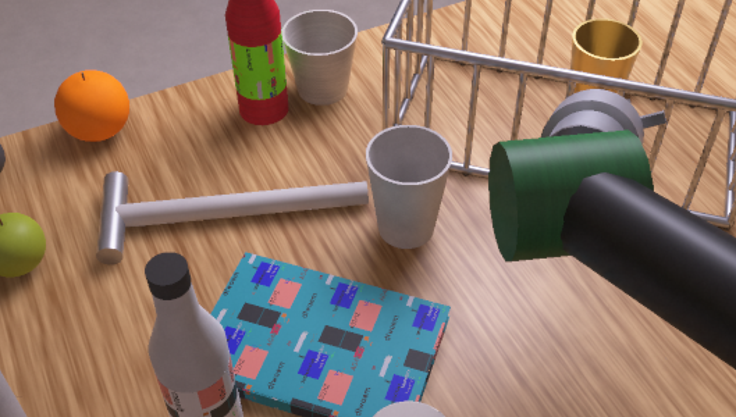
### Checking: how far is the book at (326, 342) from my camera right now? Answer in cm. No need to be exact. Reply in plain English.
About 84 cm from the camera.

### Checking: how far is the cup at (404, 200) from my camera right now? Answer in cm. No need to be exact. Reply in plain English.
About 87 cm from the camera.

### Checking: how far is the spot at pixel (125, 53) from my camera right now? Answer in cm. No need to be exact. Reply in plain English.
About 255 cm from the camera.

